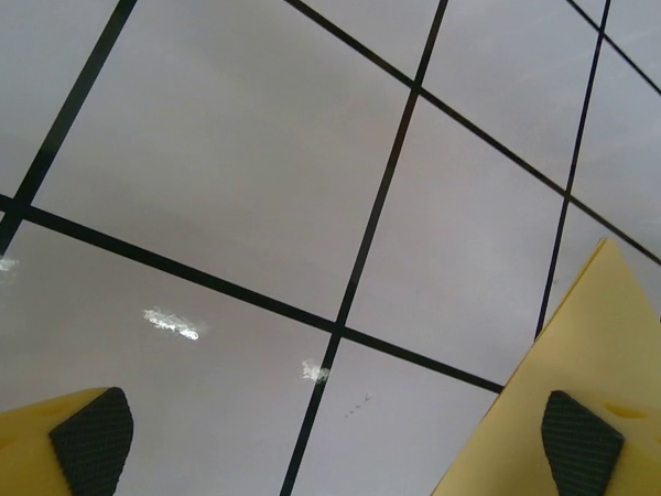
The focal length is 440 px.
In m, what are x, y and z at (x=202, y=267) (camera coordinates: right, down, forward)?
(-0.039, 0.006, 0.131)

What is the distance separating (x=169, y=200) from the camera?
5.02 inches

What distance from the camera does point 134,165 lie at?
12.4cm

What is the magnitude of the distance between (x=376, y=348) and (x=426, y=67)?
114 mm

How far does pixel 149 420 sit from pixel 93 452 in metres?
0.042

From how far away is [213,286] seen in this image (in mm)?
132

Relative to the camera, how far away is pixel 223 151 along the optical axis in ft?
0.446

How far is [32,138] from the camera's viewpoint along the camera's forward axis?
0.113 m

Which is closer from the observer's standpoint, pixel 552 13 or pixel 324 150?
pixel 324 150

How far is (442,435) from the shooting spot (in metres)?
0.169

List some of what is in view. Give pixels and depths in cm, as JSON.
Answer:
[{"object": "black grid lines", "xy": [366, 237], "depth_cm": 15.8}]

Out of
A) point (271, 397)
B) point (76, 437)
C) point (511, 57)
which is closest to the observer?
point (76, 437)

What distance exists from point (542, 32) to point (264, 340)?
0.199m

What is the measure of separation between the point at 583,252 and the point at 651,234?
2.58 inches

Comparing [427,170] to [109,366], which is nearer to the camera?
[109,366]

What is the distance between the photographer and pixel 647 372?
237 mm

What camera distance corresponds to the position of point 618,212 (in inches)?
9.19

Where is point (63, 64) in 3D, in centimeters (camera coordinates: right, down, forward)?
(-7.2, -5.0, 11.7)
